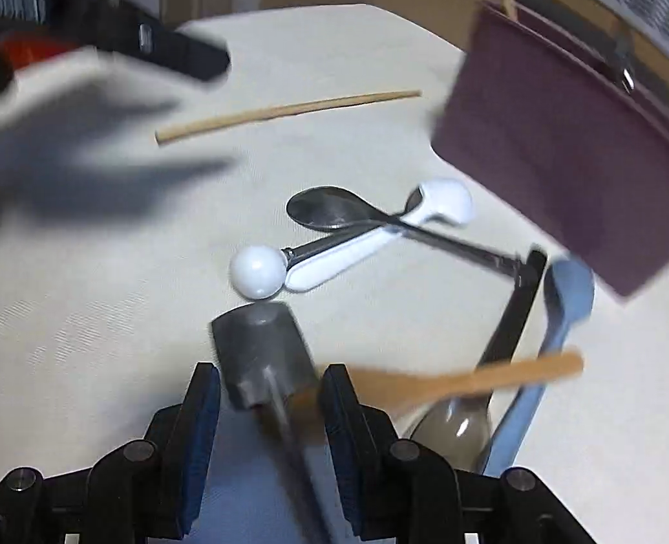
Prompt: What's the camera's distance to the spot at pixel (462, 151), in centimetres? A rough figure will do. Don't use digits.
Response: Twenty-three centimetres

Prompt: What depth does the camera see the spot at pixel (525, 182) at, in centimetres? A rough figure will do. Don't use digits.
Response: Twenty-two centimetres

Prompt: What is the distance between the camera and the spot at pixel (335, 321), in centimetres? A rough figure will do. Don't use digits.
Response: Sixteen centimetres

Prompt: Estimate depth: the spot at pixel (591, 97). (Unit: centimetres) A rough figure will do. Don't use digits.
Response: Sixteen centimetres

Prompt: Work out how far the spot at pixel (308, 8) is from the camera's viewpoint. (Unit: centimetres) A rough figure will do. Don't use digits.
Response: Thirty-seven centimetres

